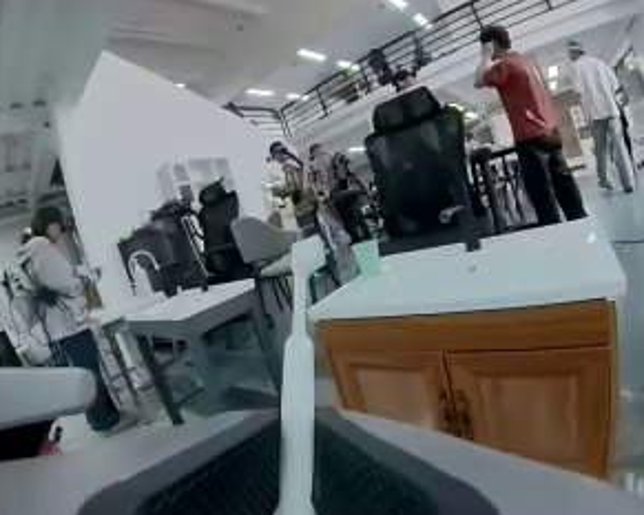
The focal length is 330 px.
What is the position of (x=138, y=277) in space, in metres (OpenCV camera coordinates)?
(-1.335, 0.154, 2.236)

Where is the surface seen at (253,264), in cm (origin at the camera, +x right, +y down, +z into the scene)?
(-44.3, 4.5, 213.3)

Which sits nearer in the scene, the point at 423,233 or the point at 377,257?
the point at 377,257

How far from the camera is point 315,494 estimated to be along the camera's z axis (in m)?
0.100

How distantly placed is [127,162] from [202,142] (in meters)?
1.281

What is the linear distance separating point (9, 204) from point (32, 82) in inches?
118.01

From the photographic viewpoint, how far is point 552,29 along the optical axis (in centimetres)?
410.9

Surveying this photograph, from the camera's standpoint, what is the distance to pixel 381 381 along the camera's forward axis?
69.3cm

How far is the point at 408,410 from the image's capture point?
0.671m

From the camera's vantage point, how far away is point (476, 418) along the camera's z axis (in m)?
0.578

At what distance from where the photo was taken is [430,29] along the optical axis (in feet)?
17.154

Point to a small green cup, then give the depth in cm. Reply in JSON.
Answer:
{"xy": [368, 255], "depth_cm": 87.6}

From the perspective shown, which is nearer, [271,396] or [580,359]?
[580,359]

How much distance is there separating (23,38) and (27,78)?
21.25 inches

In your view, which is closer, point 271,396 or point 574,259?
point 574,259

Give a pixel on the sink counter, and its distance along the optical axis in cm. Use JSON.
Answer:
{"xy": [474, 279], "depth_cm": 62.7}

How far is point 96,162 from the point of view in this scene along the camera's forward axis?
2.695 meters

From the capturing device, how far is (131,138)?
10.456ft

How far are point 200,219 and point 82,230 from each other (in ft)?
3.530
